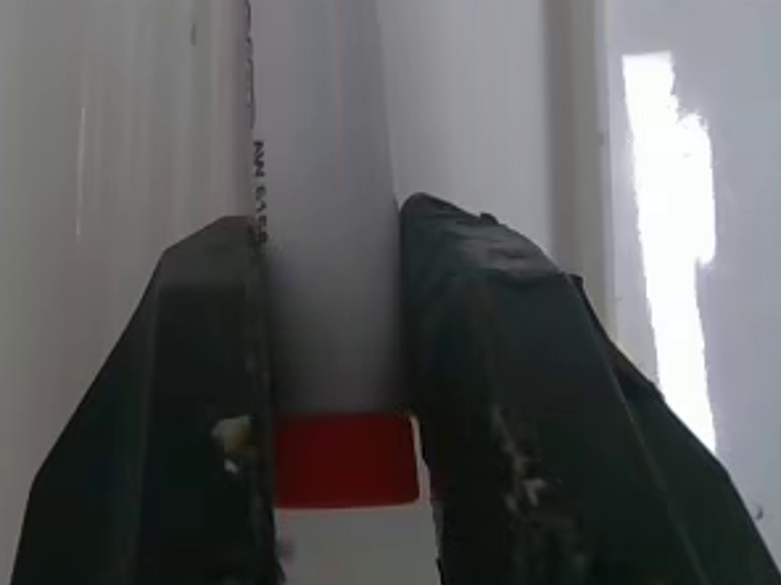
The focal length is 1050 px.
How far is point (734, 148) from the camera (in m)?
0.13
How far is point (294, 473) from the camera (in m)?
0.08
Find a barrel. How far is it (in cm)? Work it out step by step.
Location: (299, 19)
Edge pixels: (248, 17), (374, 7)
Apparent span = √((374 − 248)² + (17 − 7)²) = 126 px
True span ≈ 1.2 cm
Depth = focal length × true span ÷ apparent span = 1050 × 1.2 ÷ 126 = 10.0 cm
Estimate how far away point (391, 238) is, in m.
0.09
